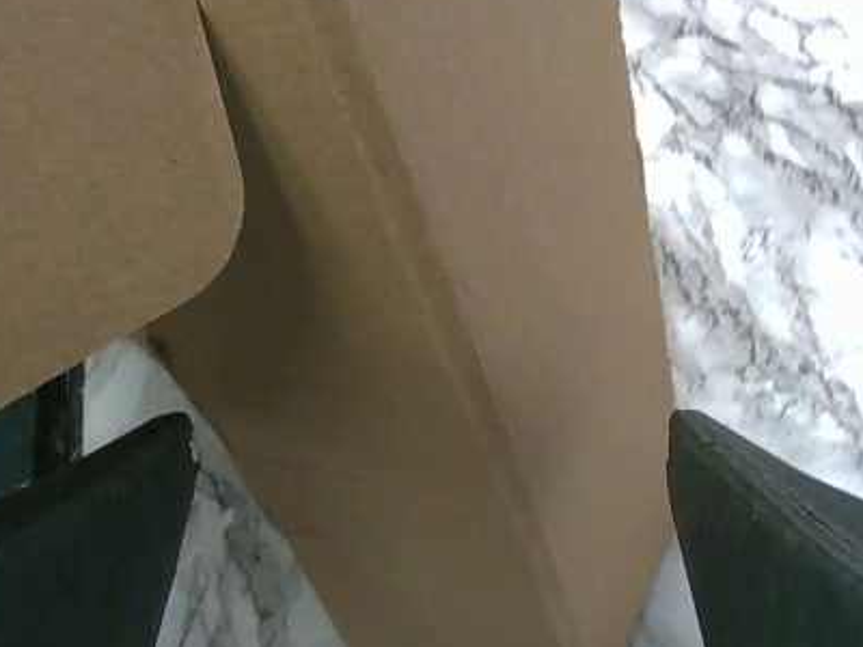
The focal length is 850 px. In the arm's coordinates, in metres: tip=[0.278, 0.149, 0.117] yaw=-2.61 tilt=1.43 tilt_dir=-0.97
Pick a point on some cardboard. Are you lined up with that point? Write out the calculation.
Cardboard: pixel (421, 352)
Where the gripper would land, going straight down: (426, 431)
Error right in the picture ≈ 0.010 m
Error up in the picture ≈ 0.002 m
Picture right, in the arm's axes = (cos(yaw), sin(yaw)) = (cos(-2.61), sin(-2.61)) = (-0.862, -0.507)
Picture up, in the arm's axes = (-sin(yaw), cos(yaw)) = (0.507, -0.862)
Move = error right × picture right + error up × picture up = 0.010 × (-0.862, -0.507) + 0.002 × (0.507, -0.862) = (-0.008, -0.007) m
Goal = tip + move = (0.278, 0.149) + (-0.008, -0.007) = (0.270, 0.142) m
Distance to move = √((-0.008)² + (-0.007)²) = 0.011 m
Lined up (within 0.02 m)? 0.011 < 0.02, so yes
